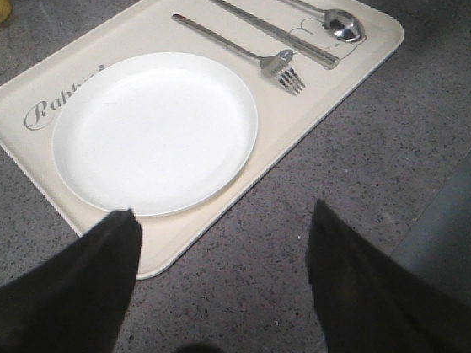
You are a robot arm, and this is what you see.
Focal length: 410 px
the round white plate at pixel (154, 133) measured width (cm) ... 18.1
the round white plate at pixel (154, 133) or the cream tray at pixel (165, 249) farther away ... round white plate
